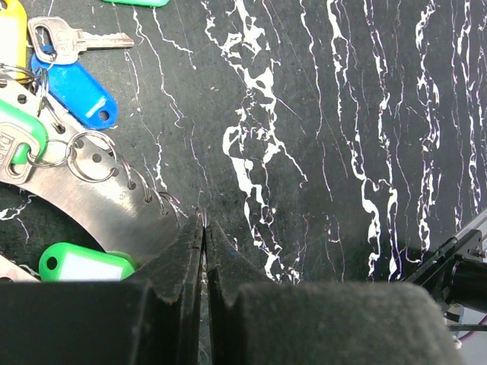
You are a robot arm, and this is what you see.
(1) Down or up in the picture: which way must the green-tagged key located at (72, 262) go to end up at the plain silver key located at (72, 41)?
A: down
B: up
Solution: B
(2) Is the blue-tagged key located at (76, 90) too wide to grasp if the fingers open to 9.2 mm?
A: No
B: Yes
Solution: B
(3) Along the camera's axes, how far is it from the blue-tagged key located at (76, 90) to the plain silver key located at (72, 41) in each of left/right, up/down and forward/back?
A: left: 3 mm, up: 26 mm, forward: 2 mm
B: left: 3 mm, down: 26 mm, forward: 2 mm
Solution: A
